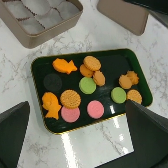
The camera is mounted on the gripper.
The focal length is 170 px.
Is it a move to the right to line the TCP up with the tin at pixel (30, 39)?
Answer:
no
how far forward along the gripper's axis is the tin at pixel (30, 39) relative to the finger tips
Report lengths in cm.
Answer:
24.4
